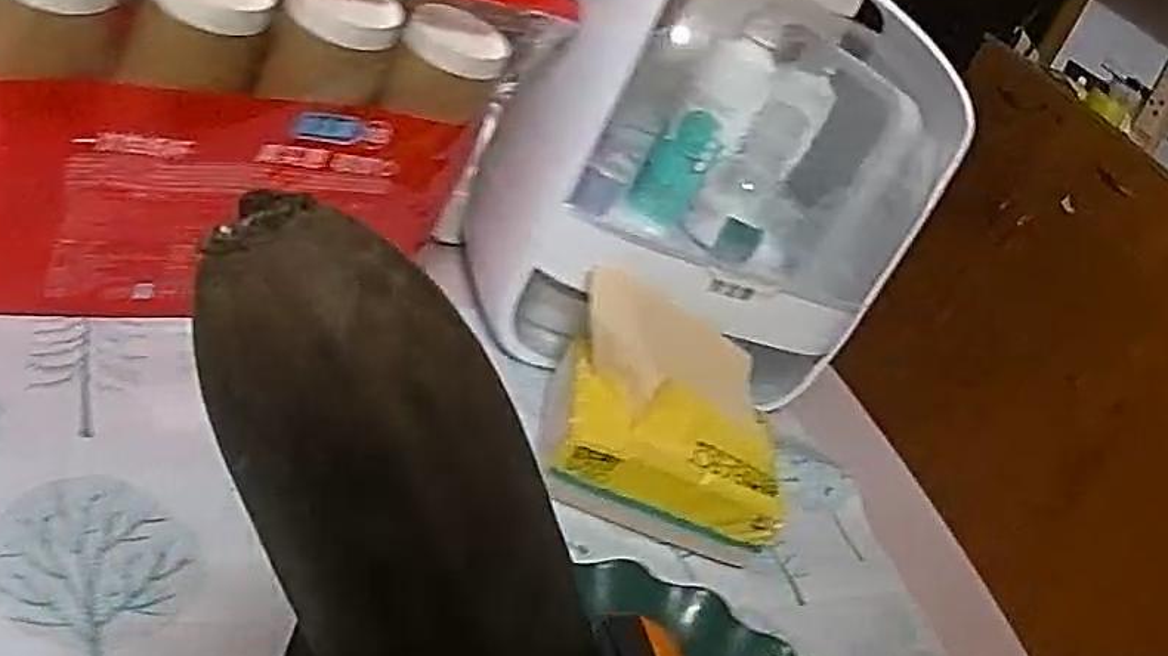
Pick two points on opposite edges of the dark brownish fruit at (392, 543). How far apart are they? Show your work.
Actual size ≈ 3.2 cm
Edge pixels: (282, 581), (546, 491)
Size in the image = √((546 − 282)² + (581 − 491)²) = 279 px
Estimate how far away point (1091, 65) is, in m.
1.75
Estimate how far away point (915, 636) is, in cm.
51.7
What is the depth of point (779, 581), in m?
0.51
